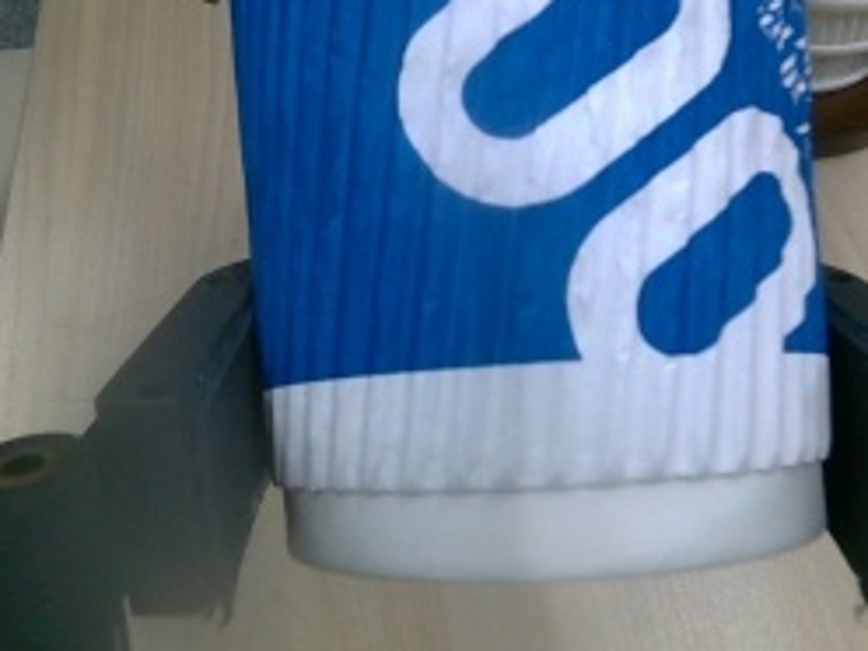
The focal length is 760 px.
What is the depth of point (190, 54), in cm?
24.0
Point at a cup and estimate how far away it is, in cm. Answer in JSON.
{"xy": [519, 8], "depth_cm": 6.0}
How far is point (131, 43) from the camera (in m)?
0.242
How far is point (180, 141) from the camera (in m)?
0.223
